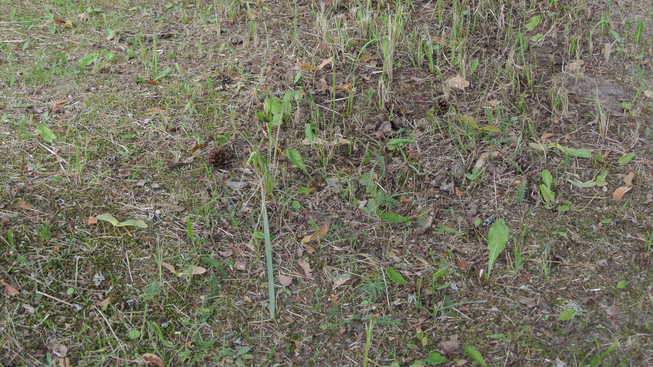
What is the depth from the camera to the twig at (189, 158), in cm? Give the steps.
Edge pixels: (171, 168), (203, 144)
Actual span across the view ≈ 9.0 cm
Span in the image = sqrt((203 - 171)^2 + (168 - 144)^2) = 40 px
Focal length ≈ 860 px
Distance from the camera = focal length * actual span / span in the image = 860 * 9.0 / 40 = 193.5 cm
